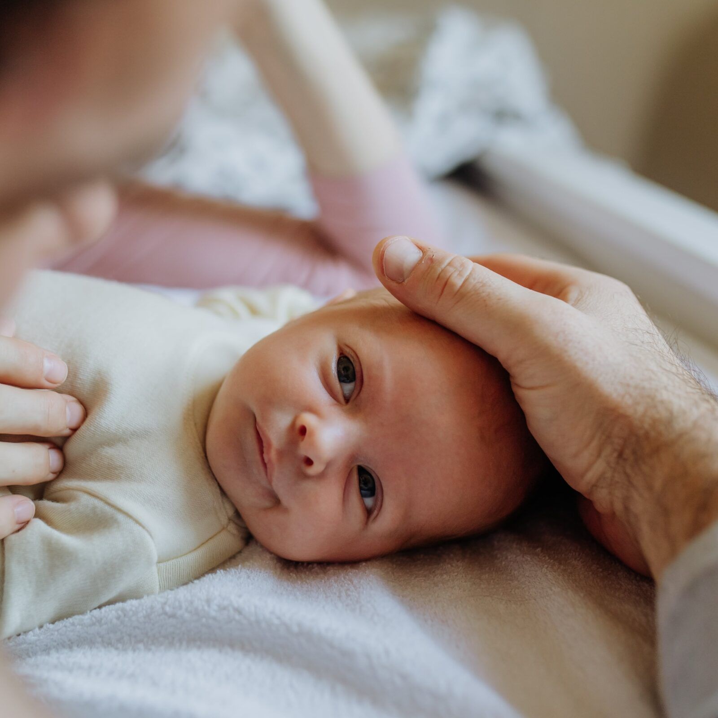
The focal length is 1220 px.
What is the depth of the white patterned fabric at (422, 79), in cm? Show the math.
Edges: (145, 172), (551, 95)
Real size ≈ 29.3 cm
Size in pixels = sqrt((551 - 145)^2 + (172 - 95)^2) = 413 px
Distance from the camera = focal length * real size / size in pixels = 1220 * 29.3 / 413 = 86.6 cm
